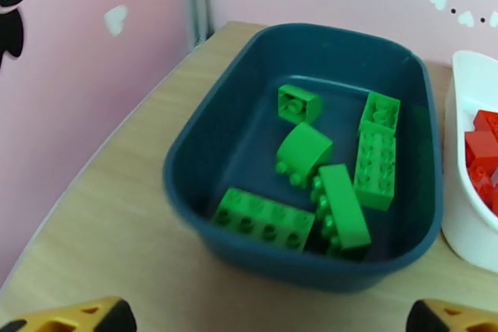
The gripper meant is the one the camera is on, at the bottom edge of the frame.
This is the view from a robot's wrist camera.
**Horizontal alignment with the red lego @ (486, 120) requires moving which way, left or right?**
My answer: right.

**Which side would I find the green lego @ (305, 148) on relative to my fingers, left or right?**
The green lego @ (305, 148)? right.

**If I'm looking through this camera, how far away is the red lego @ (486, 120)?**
27.5 cm, roughly.

